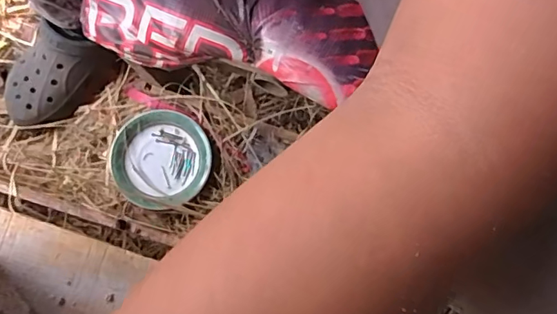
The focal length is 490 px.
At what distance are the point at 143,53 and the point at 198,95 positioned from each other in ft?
0.571

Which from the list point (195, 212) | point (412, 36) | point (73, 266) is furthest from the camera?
point (195, 212)

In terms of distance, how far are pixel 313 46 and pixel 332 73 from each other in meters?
0.033

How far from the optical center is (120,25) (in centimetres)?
51.9

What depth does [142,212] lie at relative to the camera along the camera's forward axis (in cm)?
67.3

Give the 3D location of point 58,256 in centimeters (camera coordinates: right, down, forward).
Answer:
(-15.4, 7.0, 34.4)

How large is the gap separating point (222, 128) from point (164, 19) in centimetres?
22.3

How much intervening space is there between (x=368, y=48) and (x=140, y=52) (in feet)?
0.791

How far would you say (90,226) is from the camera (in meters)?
0.688

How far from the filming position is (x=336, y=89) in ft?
1.492

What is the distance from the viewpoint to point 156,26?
1.638 feet

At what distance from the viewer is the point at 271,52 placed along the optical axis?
1.553 feet

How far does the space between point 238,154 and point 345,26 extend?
10.84 inches

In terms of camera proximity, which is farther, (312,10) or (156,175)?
(156,175)

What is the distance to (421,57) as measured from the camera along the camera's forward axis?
13.7 cm

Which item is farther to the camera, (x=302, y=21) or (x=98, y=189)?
(x=98, y=189)

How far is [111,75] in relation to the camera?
0.741m

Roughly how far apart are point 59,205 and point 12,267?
0.052m

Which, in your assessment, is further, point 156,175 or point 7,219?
point 156,175

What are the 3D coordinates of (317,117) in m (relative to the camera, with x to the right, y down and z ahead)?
(0.055, -0.056, 0.697)

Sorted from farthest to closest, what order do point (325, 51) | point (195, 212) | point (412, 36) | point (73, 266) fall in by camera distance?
point (195, 212) > point (325, 51) > point (73, 266) > point (412, 36)

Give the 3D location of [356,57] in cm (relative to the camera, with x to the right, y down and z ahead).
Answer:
(7.3, -9.3, 45.9)

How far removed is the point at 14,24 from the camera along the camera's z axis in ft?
2.485
